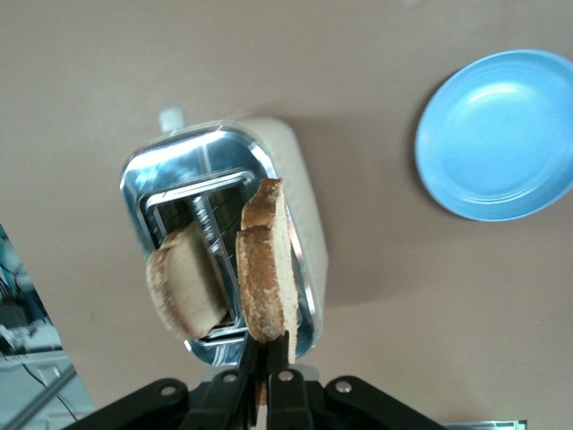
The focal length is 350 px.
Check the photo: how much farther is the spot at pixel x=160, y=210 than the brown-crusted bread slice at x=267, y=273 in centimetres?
17.6
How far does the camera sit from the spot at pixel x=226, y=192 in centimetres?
32.8
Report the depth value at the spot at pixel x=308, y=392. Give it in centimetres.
11.4
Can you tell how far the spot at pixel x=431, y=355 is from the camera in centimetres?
53.9
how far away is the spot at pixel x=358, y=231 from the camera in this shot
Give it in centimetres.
49.2
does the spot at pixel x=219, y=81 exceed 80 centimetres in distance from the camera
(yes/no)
No
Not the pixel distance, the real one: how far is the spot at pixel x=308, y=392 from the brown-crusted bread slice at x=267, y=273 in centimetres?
5.1
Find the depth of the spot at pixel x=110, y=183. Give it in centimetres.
52.0
